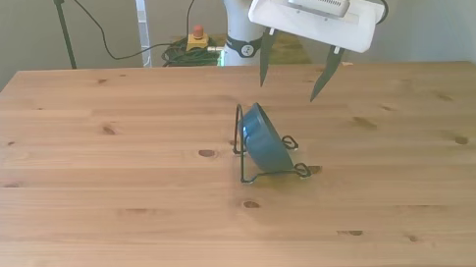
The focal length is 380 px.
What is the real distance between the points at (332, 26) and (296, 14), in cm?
5.8
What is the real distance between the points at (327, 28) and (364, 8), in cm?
6.1
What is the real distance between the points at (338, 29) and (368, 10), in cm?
5.1
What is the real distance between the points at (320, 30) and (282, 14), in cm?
6.6
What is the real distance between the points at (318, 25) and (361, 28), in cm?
6.4
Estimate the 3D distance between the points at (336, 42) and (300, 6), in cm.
8.0
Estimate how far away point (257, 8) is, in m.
0.628
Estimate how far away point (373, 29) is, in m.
0.587
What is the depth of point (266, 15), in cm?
62.6
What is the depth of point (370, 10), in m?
0.584
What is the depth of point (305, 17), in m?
0.610
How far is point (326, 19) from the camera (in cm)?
60.3
